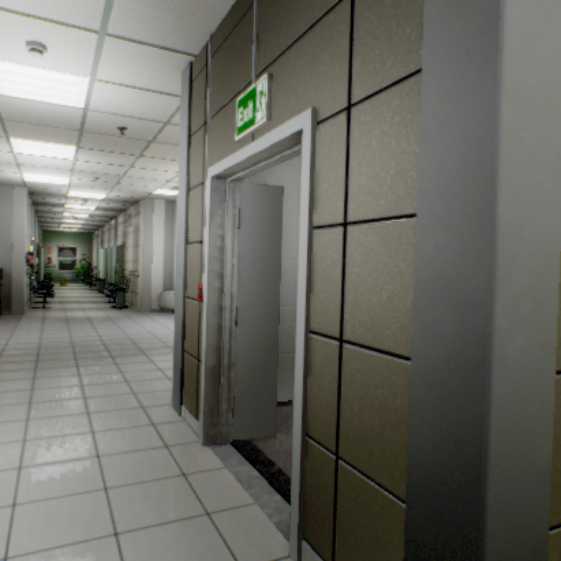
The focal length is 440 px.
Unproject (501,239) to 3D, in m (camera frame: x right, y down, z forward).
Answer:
(0.61, -0.11, 1.25)

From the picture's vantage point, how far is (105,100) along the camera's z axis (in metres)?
4.94

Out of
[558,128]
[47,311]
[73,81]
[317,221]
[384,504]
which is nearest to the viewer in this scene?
[558,128]

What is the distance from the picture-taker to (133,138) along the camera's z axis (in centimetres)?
649

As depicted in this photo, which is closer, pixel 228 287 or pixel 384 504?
pixel 384 504

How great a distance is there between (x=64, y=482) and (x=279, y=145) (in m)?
2.48

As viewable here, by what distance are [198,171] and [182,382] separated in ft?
6.38

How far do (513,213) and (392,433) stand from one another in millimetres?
863

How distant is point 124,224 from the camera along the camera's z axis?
51.2 ft

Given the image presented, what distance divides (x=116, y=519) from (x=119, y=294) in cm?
1145

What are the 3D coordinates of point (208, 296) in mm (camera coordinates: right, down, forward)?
(-569, 126, 3368)

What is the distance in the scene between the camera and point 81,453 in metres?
3.16

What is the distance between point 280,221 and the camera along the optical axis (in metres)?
3.59

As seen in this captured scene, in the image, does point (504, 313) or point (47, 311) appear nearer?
point (504, 313)

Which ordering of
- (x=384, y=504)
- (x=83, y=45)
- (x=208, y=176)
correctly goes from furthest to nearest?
(x=83, y=45) → (x=208, y=176) → (x=384, y=504)

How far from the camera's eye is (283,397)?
183 inches

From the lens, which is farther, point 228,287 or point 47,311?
point 47,311

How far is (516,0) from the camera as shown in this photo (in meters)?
1.24

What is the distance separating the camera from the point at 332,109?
6.51 feet

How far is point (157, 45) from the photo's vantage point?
12.2ft

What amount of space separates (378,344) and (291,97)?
1.41 m

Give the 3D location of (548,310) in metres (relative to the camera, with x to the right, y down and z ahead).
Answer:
(0.80, 0.09, 1.36)

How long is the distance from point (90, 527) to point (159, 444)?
111 centimetres
